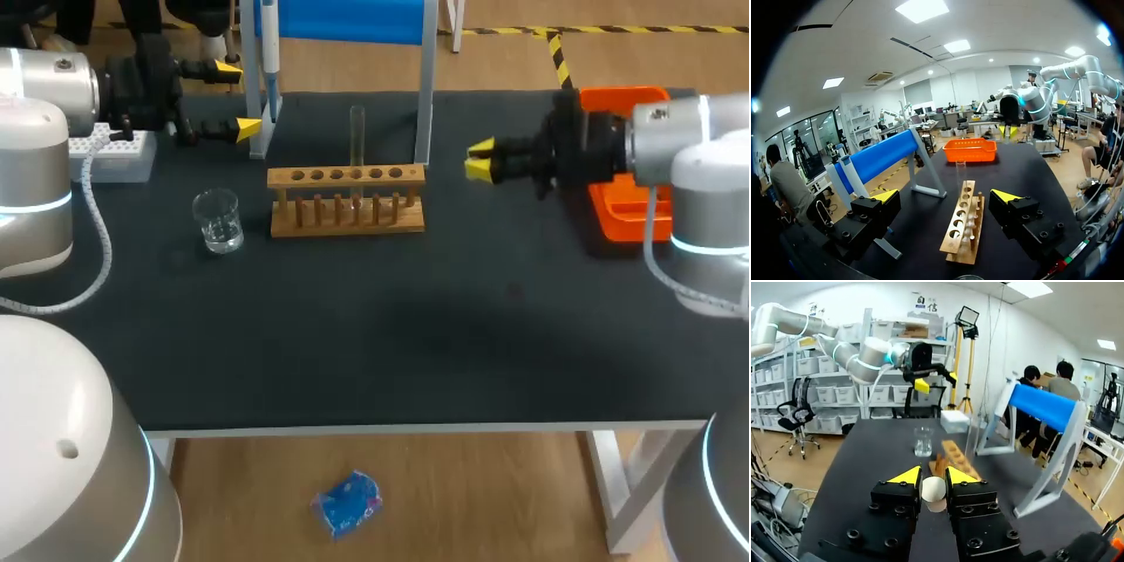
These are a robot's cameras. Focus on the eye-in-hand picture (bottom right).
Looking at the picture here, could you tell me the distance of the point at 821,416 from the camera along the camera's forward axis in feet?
5.533

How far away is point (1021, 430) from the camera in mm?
1630

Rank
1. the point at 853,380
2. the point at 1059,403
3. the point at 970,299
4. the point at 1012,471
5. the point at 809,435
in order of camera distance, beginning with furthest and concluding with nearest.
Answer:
the point at 970,299 > the point at 809,435 > the point at 853,380 > the point at 1012,471 > the point at 1059,403

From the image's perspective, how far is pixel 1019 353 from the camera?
2.588m

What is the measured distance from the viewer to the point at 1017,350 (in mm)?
2549

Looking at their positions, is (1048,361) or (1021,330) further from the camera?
(1048,361)

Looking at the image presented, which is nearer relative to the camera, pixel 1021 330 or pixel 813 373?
pixel 813 373

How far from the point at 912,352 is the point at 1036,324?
12.436 feet

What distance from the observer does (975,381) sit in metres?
2.571

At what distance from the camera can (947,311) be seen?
6.623ft

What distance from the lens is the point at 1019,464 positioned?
46.3 centimetres

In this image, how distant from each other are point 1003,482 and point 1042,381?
3.153 m

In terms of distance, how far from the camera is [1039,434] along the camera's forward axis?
3.991 feet

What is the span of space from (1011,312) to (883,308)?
2512 millimetres

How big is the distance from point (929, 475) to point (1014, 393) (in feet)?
1.147

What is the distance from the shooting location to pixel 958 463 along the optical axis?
34.3 centimetres

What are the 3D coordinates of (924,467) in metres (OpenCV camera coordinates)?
(-0.040, 0.139, 0.443)

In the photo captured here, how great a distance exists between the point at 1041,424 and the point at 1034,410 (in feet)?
3.649

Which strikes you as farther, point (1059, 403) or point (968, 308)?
point (968, 308)

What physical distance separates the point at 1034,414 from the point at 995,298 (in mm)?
3087

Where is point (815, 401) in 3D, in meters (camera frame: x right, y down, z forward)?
(-1.745, -0.261, 1.630)

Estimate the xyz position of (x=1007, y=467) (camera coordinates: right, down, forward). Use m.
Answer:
(0.235, 0.155, 0.451)

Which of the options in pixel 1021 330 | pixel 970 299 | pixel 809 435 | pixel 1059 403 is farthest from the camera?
pixel 1021 330
